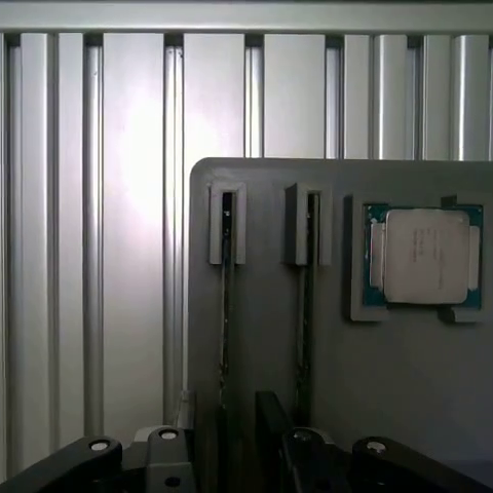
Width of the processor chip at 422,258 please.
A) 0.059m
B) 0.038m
B
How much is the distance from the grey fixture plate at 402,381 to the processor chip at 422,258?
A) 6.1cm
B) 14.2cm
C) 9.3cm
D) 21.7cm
A
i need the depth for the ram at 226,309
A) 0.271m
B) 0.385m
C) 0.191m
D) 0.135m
C
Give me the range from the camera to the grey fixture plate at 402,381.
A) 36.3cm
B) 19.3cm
B
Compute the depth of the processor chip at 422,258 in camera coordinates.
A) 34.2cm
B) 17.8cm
B
